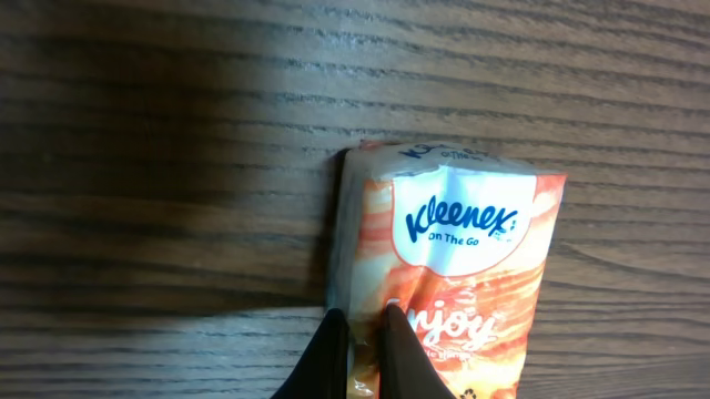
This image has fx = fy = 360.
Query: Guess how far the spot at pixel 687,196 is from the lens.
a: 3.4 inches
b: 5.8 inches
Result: b: 5.8 inches
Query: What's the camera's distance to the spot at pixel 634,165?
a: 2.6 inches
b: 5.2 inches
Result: b: 5.2 inches
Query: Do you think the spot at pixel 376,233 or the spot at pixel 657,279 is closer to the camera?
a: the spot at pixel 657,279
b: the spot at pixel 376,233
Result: b: the spot at pixel 376,233
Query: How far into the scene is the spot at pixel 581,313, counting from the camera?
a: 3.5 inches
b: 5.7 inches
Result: b: 5.7 inches
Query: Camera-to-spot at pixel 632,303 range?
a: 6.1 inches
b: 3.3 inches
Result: a: 6.1 inches
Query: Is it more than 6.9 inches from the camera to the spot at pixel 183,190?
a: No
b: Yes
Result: a: No
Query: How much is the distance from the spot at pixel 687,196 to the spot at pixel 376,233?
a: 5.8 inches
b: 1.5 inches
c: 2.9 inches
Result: a: 5.8 inches
